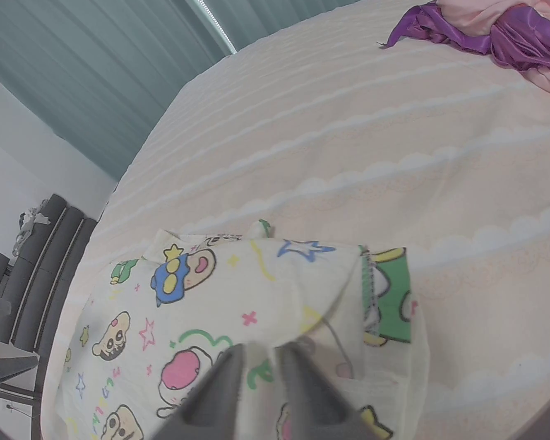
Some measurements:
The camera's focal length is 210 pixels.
Query: How far is point (177, 74) from where the picture was taken?
Result: I'd estimate 1.231 metres.
Query: How far is point (209, 337) from where the picture was taken?
Result: I'd estimate 0.093 metres.
Query: How far is point (341, 75) from where the picture was taken?
Result: I'd estimate 0.284 metres.
Query: How far is point (386, 73) from where the picture was taken?
Result: I'd estimate 0.239 metres.
Query: How far is point (150, 219) from where the picture was taken?
Result: I'd estimate 0.289 metres.
Query: How far is point (339, 143) from where the picture was taken?
Result: I'd estimate 0.199 metres.
